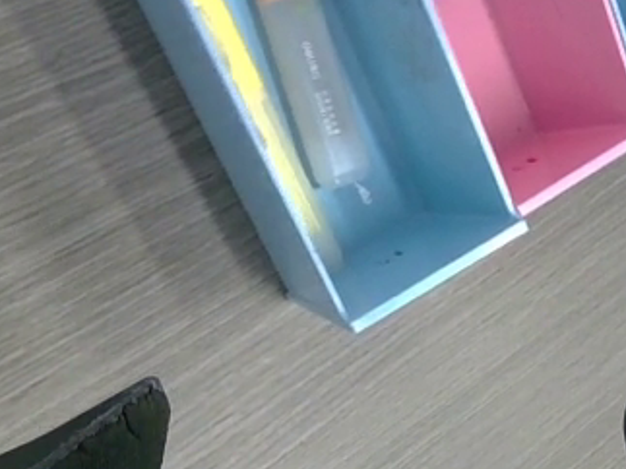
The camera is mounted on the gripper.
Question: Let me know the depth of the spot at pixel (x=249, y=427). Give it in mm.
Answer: 312 mm

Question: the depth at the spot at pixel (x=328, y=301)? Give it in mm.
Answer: 254 mm

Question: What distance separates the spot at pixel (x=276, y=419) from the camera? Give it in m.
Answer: 0.316 m

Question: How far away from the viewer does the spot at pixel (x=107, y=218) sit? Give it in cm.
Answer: 29.2 cm

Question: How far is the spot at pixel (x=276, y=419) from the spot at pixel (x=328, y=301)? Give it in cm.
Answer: 8.5 cm

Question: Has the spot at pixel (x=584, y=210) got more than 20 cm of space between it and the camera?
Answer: Yes

